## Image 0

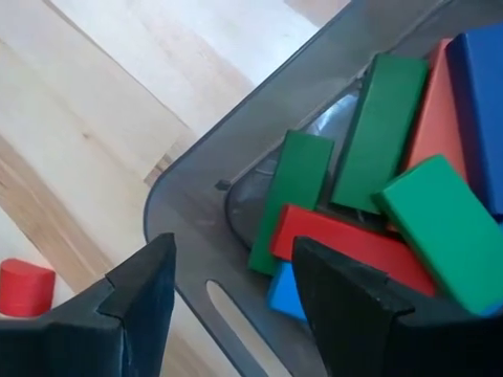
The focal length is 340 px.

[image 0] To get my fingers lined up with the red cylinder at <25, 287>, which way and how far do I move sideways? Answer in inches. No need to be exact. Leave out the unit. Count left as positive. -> 5
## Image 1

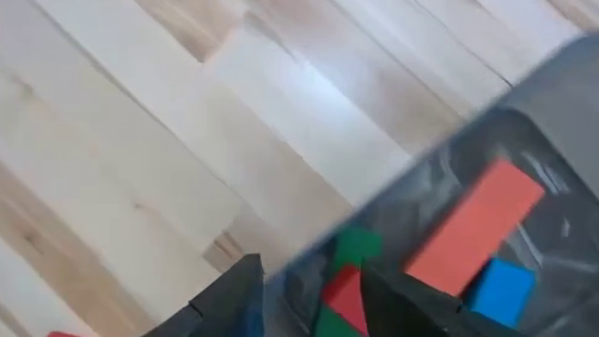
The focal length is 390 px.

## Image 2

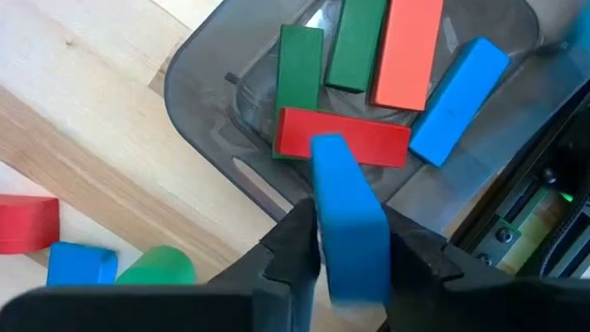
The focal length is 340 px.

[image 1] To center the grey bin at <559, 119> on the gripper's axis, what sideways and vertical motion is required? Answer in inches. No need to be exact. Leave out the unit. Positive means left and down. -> (-6, -1)
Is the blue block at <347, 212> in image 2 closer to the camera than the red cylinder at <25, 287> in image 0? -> Yes.
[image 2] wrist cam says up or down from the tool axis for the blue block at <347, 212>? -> up
